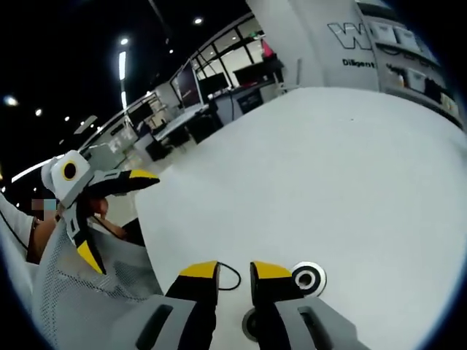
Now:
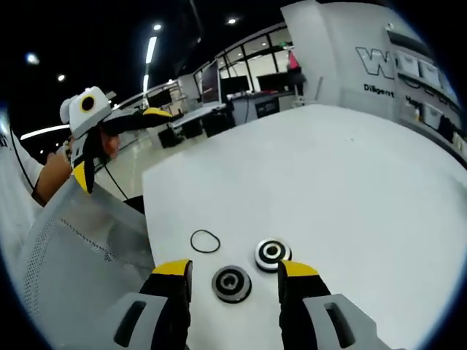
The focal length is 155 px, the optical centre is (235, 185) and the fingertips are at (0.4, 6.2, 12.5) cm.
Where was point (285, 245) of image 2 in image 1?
[318, 269]
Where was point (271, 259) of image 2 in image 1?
[306, 289]
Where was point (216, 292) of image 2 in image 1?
[247, 334]
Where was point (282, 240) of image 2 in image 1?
[313, 264]
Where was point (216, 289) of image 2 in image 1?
[247, 332]
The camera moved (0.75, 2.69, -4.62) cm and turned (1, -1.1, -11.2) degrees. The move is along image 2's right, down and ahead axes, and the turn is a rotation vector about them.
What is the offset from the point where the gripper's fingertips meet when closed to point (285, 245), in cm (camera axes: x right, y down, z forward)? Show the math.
Match in image 1: (318, 269)
Lens distortion: too large to triangulate
Estimated depth ≈ 16.1 cm
Right of the camera ≈ 5.8 cm
Down from the camera ≈ 6.9 cm
From the fingertips = (right, down, depth) - fingertips = (5.8, 6.9, 16.1) - (0.4, 6.2, 12.5) = (5.4, 0.7, 3.6) cm
Between the fingers? no
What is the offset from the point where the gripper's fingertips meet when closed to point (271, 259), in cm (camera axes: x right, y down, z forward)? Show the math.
Match in image 1: (306, 289)
Lens distortion: too large to triangulate
Estimated depth ≈ 15.1 cm
Right of the camera ≈ 3.9 cm
Down from the camera ≈ 8.0 cm
From the fingertips = (right, down, depth) - fingertips = (3.9, 8.0, 15.1) - (0.4, 6.2, 12.5) = (3.5, 1.8, 2.6) cm
Between the fingers? no
